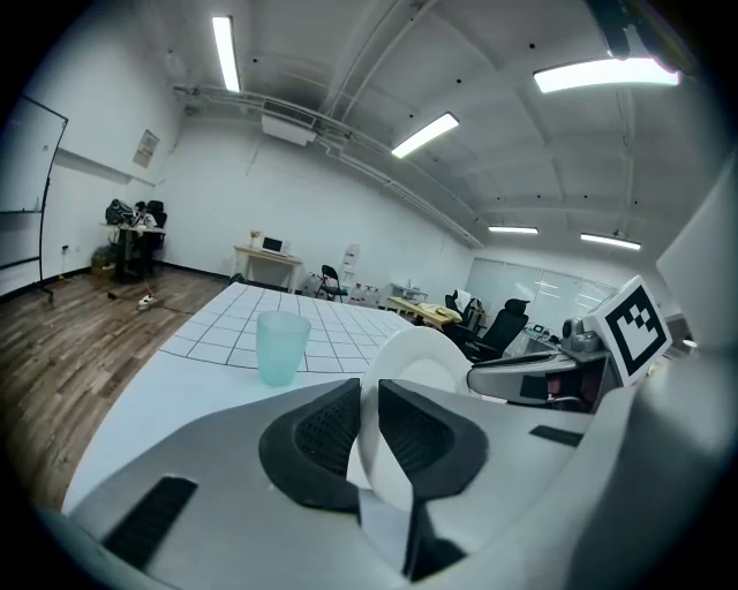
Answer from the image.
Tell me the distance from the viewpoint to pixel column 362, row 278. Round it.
3.92 m
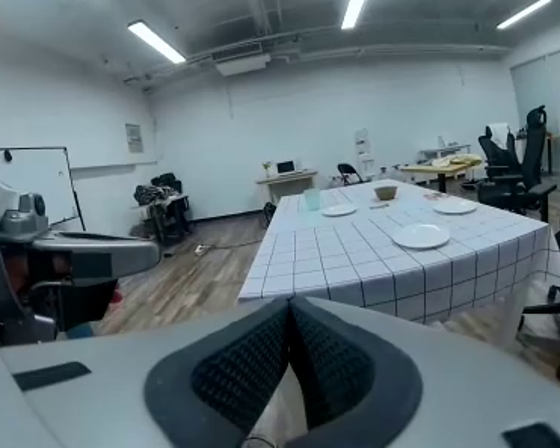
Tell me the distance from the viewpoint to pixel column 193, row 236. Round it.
3.92 m
